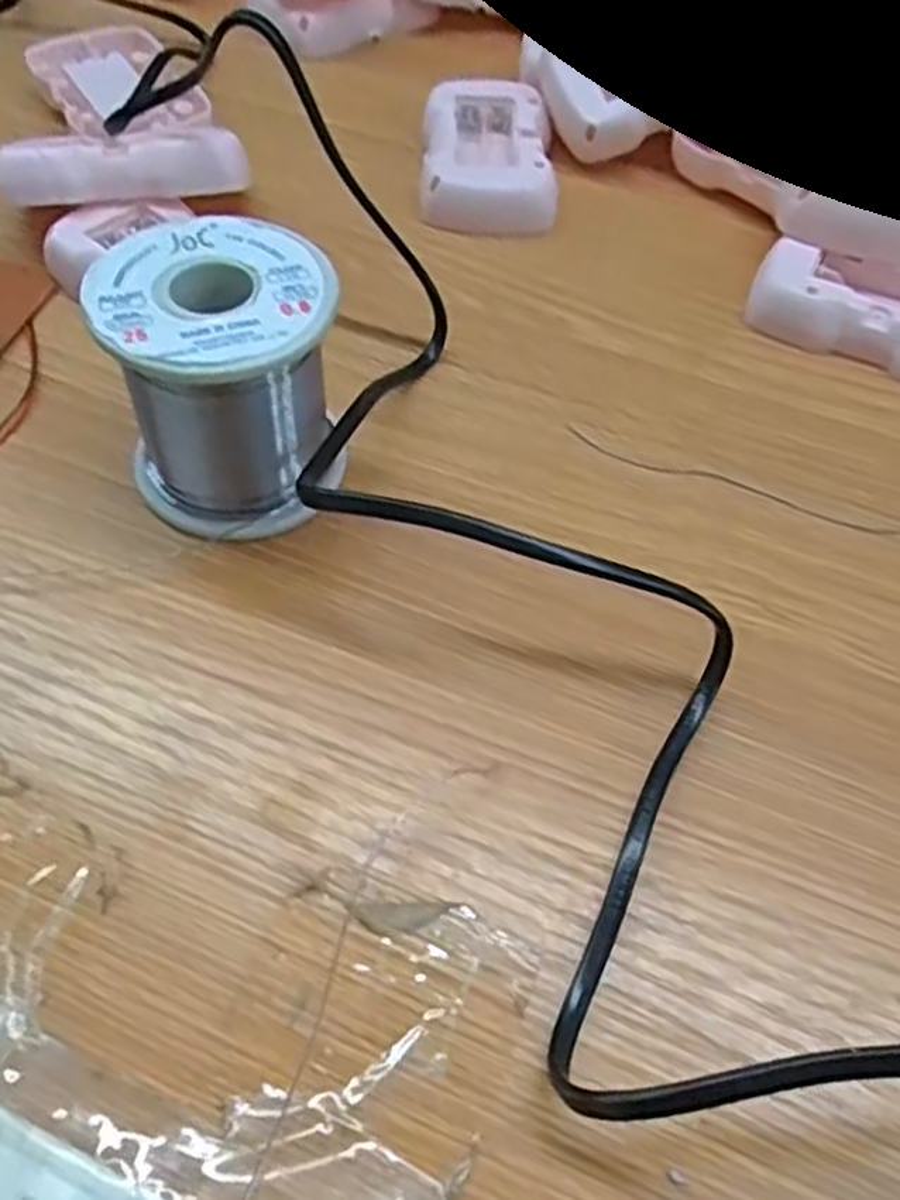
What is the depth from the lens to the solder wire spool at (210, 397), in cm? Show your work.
Edges: (208, 216), (208, 539)
True span parallel to the image plane ≈ 9.0 cm
Apparent span = 539 − 216 = 323 px
Focal length ≈ 940 px
Depth = focal length × true span / apparent span = 940 × 9.0 / 323 = 26.2 cm
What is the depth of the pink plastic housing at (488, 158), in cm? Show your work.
Edges: (489, 79), (489, 235)
True span parallel to the image plane ≈ 6.3 cm
Apparent span = 235 − 79 = 156 px
Depth = focal length × true span / apparent span = 940 × 6.3 / 156 = 38.0 cm
